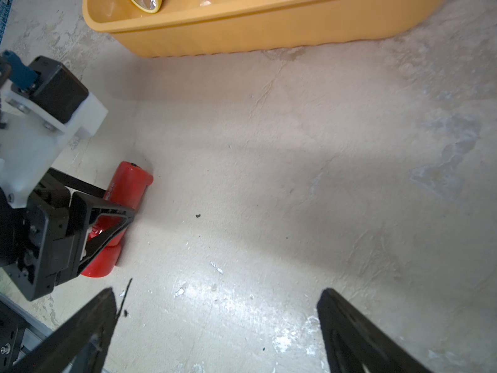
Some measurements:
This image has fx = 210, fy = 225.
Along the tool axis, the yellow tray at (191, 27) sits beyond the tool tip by 179 millimetres.
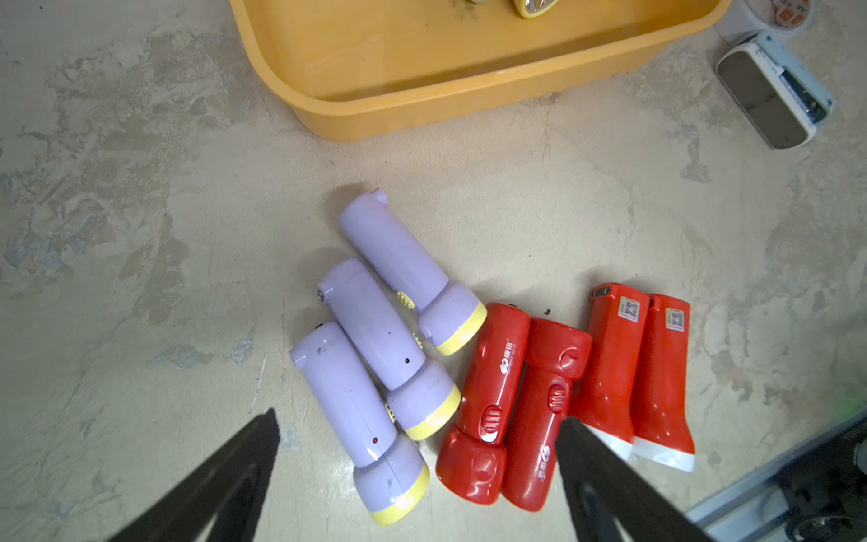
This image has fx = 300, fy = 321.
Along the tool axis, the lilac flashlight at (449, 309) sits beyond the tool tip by 106 millimetres.
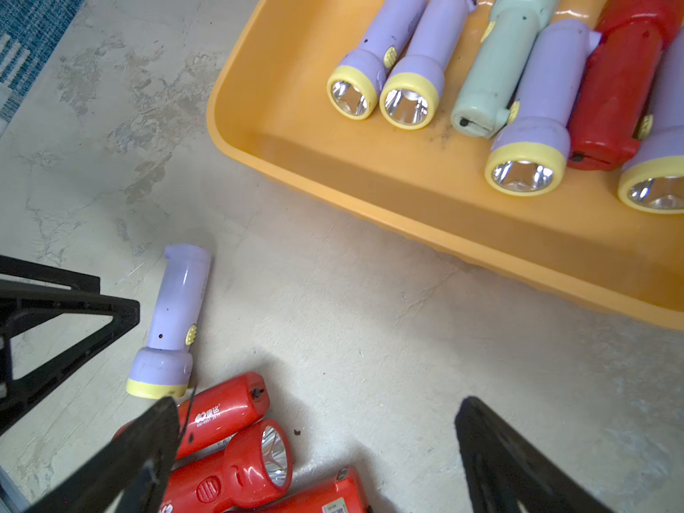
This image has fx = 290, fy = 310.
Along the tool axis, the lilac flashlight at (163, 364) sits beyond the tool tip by 107 millimetres.
